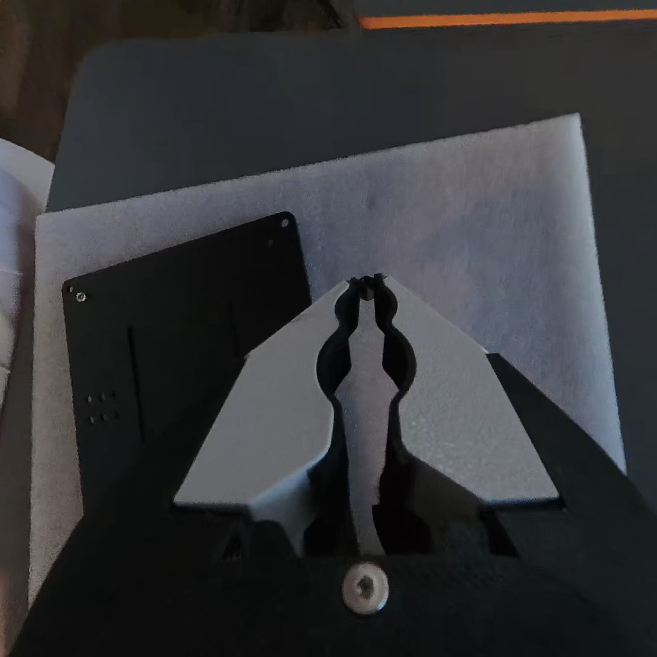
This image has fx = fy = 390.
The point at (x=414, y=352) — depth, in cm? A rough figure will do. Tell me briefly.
The point at (x=414, y=352) sits 9 cm from the camera.

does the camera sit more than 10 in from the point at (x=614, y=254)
no

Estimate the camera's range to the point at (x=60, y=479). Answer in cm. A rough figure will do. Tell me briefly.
Seen from the camera, the point at (x=60, y=479) lies at a depth of 22 cm.

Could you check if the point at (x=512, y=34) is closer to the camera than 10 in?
yes

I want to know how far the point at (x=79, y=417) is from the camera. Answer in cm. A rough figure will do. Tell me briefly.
The point at (x=79, y=417) sits 21 cm from the camera.

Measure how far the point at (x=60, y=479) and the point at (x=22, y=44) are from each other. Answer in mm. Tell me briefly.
The straight-line distance between the point at (x=60, y=479) and the point at (x=22, y=44) is 2449 mm.

